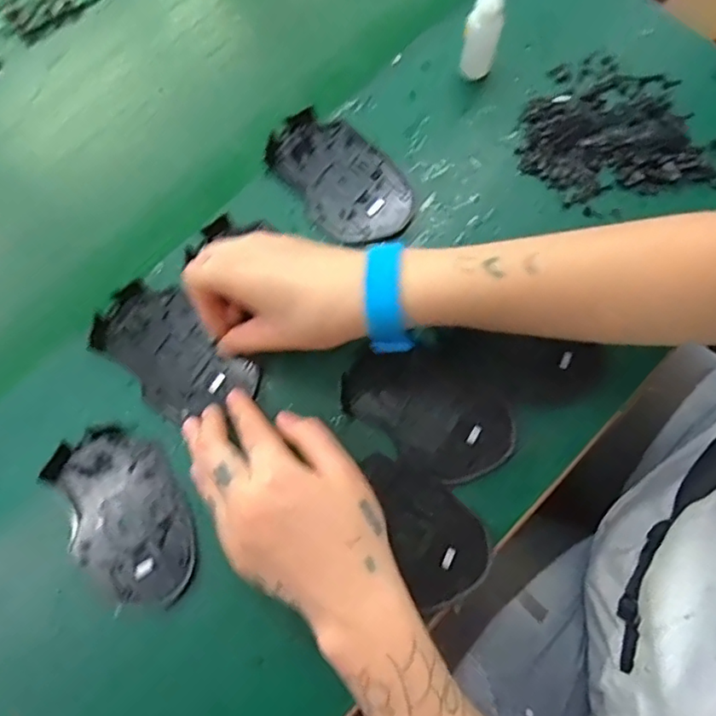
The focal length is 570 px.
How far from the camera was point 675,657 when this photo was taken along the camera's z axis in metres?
0.27

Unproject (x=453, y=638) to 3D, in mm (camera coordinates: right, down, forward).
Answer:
(78, 227, 465)

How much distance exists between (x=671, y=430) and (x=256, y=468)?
0.38m

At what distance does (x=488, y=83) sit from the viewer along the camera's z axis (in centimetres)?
45.0

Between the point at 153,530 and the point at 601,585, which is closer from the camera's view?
the point at 153,530

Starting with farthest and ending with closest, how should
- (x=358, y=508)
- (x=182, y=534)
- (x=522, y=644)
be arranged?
1. (x=522, y=644)
2. (x=182, y=534)
3. (x=358, y=508)

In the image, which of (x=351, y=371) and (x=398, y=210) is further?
(x=398, y=210)

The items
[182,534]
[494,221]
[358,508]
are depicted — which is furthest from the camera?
[494,221]

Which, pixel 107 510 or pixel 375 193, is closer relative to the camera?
pixel 107 510

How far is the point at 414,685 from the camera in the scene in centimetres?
29.5

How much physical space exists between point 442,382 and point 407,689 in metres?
0.18

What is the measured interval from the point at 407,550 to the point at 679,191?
320 mm

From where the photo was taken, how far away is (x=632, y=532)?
43.4 centimetres

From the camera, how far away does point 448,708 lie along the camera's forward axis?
11.73 inches

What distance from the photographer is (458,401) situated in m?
0.38

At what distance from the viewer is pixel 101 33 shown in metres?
0.48

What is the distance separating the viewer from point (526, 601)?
461 millimetres

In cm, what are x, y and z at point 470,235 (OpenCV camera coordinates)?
(8.0, -8.7, 40.8)

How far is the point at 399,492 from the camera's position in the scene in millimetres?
366

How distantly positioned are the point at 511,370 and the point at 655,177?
18.2 centimetres

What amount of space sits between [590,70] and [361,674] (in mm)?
452

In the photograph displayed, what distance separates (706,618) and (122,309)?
384mm

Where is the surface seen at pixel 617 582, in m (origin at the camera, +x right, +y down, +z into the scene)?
(0.188, 0.163, 0.416)
